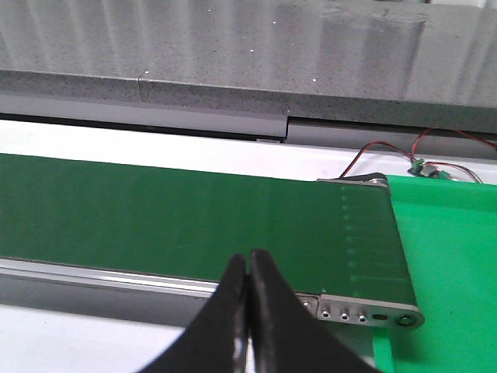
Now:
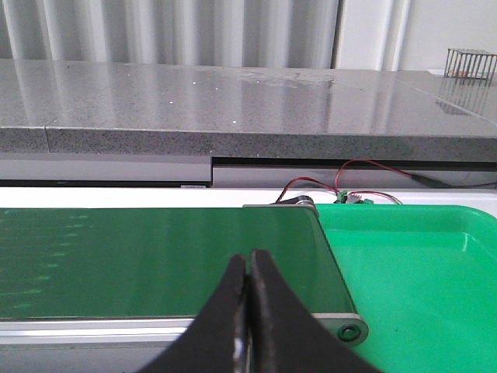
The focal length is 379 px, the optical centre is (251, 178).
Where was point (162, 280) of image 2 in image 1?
[245, 248]
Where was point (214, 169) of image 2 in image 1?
[290, 125]
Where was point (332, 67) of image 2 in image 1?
[428, 1]
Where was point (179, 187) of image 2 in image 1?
[255, 141]
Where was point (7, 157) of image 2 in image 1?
[105, 103]
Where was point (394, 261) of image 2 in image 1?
[463, 242]
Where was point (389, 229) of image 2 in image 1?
[463, 207]
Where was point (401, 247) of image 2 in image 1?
[473, 228]
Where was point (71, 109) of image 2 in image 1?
[158, 58]
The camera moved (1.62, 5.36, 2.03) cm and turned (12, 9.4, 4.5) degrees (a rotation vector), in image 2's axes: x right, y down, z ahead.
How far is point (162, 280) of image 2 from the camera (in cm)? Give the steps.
Same point in image 1: (245, 248)
Lens distortion: small
With the camera's turn undone = (245, 248) rotated by (-12, -9.4, -4.5) degrees = (189, 340)
Disparity in y = 340 − 280 = 60 px
Pixels from centre = 340 − 178 = 162 px
Depth = (focal length × move down − pixels from centre × move ahead) ÷ disparity = (379 × 5.36 − 162 × 2.03) ÷ 60 = (2031.44 − 328.86) ÷ 60 = 1702.58 ÷ 60 = 28.4 cm
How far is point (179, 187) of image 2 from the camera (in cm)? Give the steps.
Same point in image 1: (255, 141)
Lens distortion: small
With the camera's turn undone = (255, 141) rotated by (-12, -9.4, -4.5) degrees = (192, 223)
Disparity in y = 223 − 187 = 36 px
Pixels from centre = 223 − 178 = 45 px
Depth = (focal length × move down − pixels from centre × move ahead) ÷ disparity = (379 × 5.36 − 45 × 2.03) ÷ 36 = (2031.44 − 91.35) ÷ 36 = 1940.09 ÷ 36 = 53.9 cm
